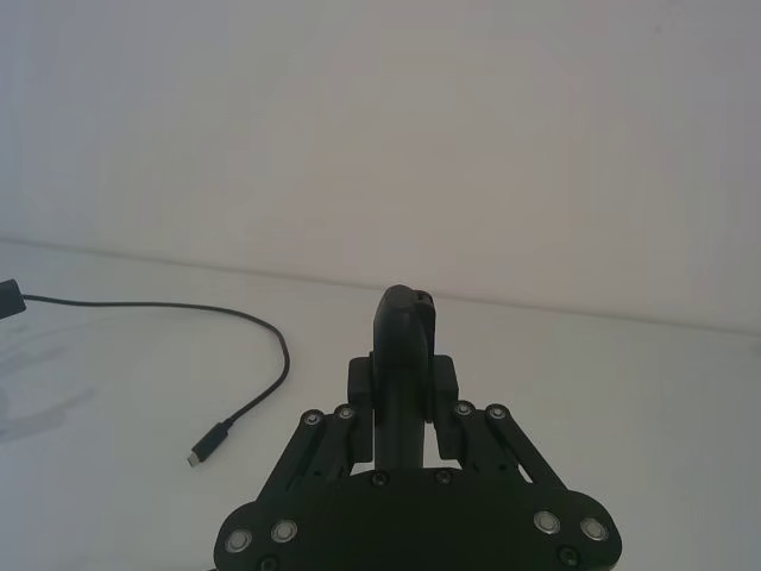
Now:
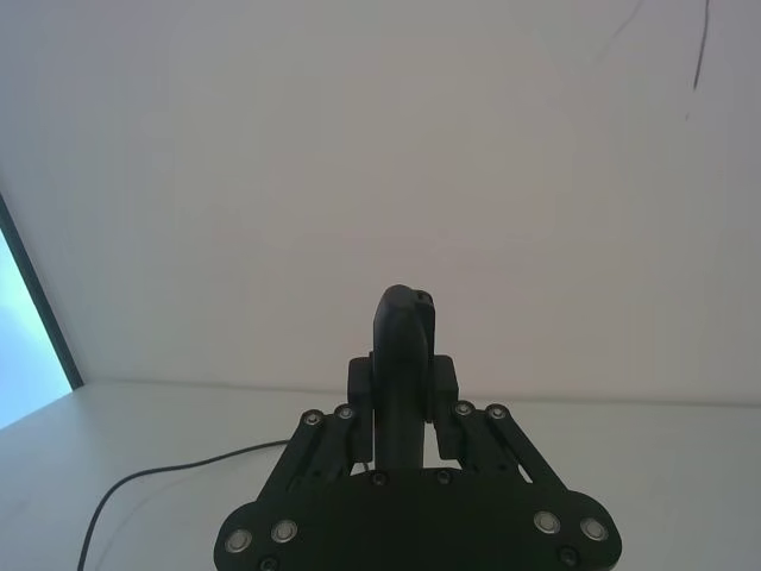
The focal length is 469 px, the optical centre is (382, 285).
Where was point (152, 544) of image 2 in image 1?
[33, 389]
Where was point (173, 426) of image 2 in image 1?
[56, 281]
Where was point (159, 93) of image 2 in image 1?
out of view
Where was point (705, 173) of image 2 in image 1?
[661, 92]
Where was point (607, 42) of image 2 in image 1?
out of view
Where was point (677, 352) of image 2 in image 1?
[592, 266]
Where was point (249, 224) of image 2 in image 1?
[175, 58]
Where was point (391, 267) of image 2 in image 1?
[335, 138]
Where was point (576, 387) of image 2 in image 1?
[495, 289]
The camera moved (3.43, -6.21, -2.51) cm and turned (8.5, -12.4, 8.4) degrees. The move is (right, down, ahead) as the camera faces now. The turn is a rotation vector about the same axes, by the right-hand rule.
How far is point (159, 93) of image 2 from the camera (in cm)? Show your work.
Same point in image 1: out of view, so can't triangulate
Depth by eye ≈ 57.5 cm
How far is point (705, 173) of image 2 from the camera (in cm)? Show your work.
Same point in image 1: (661, 92)
Lens distortion: small
With the camera's turn undone = (661, 92) rotated by (-8.5, 12.4, -8.4) degrees = (766, 96)
Parallax in y = 96 − 173 = -77 px
Pixels from centre = 96 − 285 = -189 px
Depth = (focal length × move down − pixels from centre × move ahead) ÷ parallax = (469 × (-6.21) − (-189) × (-2.51)) ÷ (-77) = (-2912.49 − 474.39) ÷ (-77) = -3386.88 ÷ (-77) = 44.0 cm
